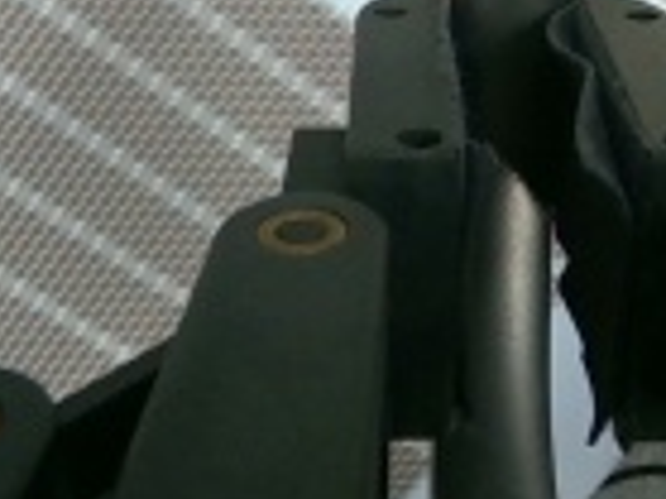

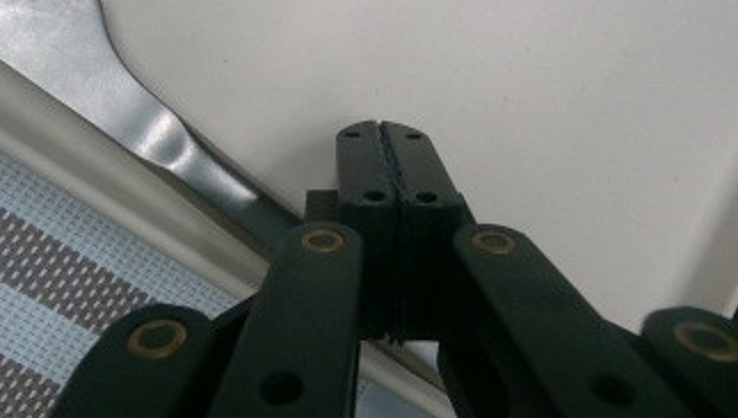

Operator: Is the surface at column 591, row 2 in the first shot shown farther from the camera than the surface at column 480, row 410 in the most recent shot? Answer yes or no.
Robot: Yes.
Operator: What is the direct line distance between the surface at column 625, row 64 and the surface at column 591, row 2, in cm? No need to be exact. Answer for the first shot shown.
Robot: Approx. 1 centimetre.
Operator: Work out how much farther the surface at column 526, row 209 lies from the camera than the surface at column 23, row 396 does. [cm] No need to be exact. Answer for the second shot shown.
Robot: Approx. 3 centimetres.
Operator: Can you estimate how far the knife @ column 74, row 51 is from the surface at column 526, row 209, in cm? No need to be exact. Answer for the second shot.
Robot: Approx. 11 centimetres.
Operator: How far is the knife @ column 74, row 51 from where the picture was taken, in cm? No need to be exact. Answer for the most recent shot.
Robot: Approx. 9 centimetres.
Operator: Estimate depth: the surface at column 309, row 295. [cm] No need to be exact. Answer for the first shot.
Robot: Approx. 7 centimetres.
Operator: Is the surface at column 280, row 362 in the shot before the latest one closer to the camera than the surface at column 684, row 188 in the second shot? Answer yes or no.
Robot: Yes.
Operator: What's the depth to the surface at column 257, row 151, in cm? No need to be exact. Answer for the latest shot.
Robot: Approx. 10 centimetres.
